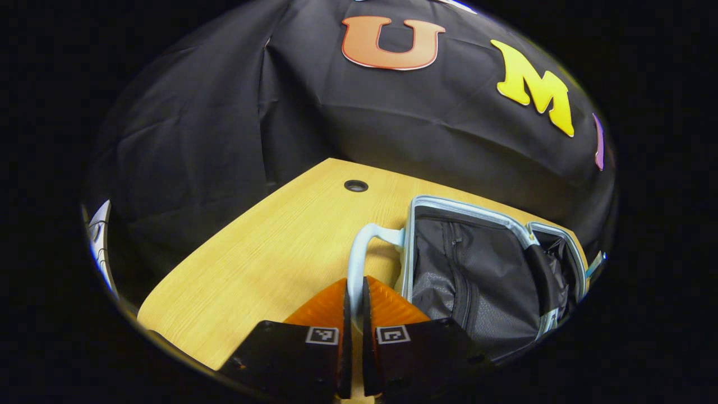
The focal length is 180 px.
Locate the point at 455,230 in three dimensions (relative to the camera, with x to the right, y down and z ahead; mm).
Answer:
(143, 44, 231)

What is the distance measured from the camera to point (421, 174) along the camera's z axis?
0.46m

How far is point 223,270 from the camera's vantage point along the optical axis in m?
0.15

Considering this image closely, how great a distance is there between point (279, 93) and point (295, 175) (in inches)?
12.57

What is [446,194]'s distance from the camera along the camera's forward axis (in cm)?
39.1

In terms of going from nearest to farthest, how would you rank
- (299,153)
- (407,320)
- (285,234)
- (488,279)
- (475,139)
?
(407,320) < (488,279) < (285,234) < (475,139) < (299,153)

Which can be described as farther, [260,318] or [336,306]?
[260,318]

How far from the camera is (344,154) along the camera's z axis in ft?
1.63

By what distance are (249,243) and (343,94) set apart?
44.7cm

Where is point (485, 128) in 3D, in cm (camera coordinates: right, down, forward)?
(31.8, -21.4, 32.2)

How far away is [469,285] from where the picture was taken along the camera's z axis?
0.15m

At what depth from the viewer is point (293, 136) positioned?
0.49 meters

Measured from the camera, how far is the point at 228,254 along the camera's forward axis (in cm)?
17.4

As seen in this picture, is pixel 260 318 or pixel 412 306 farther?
pixel 260 318

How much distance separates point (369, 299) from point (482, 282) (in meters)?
0.16

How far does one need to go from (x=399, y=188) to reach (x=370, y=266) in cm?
23.5

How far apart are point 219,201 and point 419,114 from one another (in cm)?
67.6

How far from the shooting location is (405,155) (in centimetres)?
44.5

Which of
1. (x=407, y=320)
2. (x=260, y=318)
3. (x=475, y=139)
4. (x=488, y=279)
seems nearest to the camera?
(x=407, y=320)

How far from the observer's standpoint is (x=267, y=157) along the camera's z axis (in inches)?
21.15

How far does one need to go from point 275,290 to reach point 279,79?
0.60 meters

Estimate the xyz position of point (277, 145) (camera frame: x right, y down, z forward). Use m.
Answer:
(-0.263, -0.219, 0.511)

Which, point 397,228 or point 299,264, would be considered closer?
point 299,264
